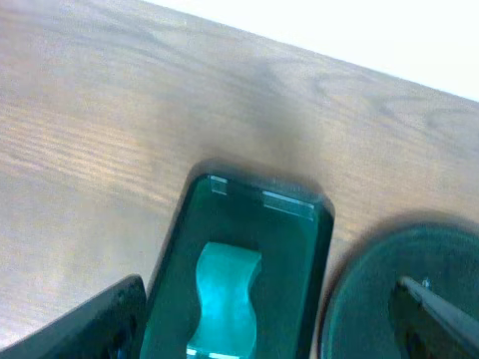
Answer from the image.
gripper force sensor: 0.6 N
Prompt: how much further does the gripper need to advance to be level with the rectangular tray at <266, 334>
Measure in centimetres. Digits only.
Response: 18.6

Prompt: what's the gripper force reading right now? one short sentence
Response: The gripper force reads 0.6 N.

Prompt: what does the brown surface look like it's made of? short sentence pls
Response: It looks like wood or a wood-grain laminate.

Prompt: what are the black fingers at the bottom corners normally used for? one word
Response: Gripping

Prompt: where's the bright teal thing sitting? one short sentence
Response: It is inside the dark green rectangular tray.

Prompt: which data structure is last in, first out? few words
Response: A stack

